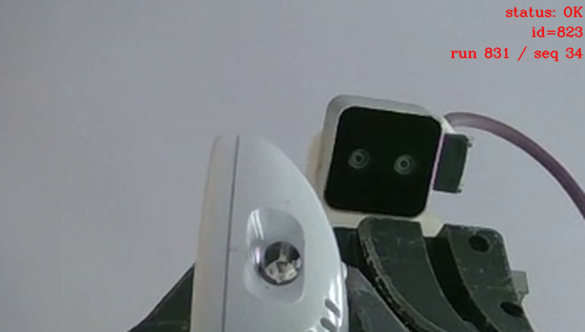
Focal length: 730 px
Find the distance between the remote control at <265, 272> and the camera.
9.4 cm

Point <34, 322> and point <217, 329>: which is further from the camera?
point <34, 322>

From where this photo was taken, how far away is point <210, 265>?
9.4 cm

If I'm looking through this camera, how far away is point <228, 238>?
9.5 cm

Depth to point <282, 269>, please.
9.5 cm

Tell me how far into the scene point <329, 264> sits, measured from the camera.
9.8 cm

